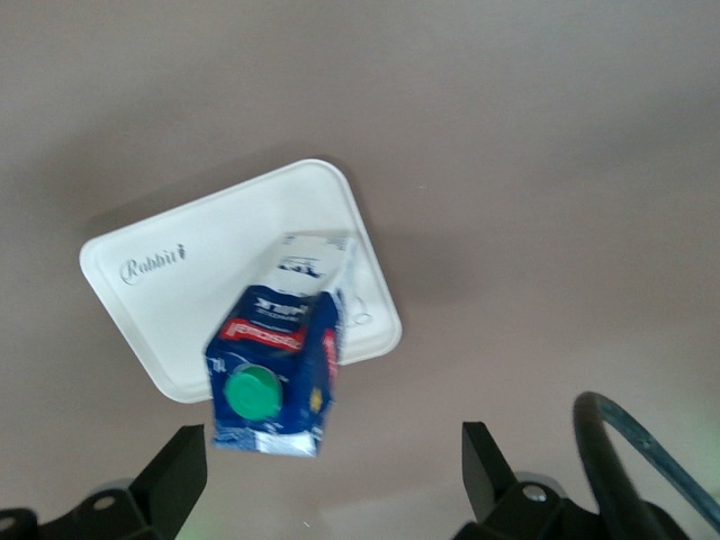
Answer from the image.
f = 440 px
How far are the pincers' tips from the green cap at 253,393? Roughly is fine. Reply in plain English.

The distance from the fingertips to the green cap at 253,393 is 10 cm.

